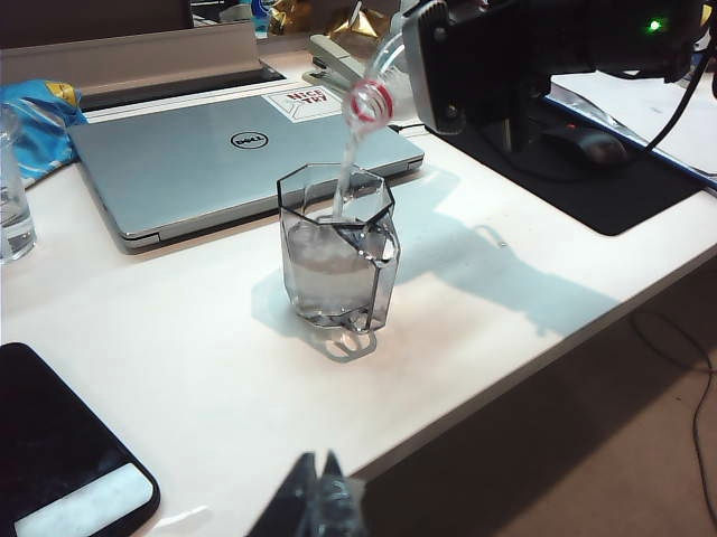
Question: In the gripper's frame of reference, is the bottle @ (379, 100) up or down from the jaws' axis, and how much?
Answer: 0.017 m up

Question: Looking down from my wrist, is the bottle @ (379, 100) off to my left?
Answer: nope

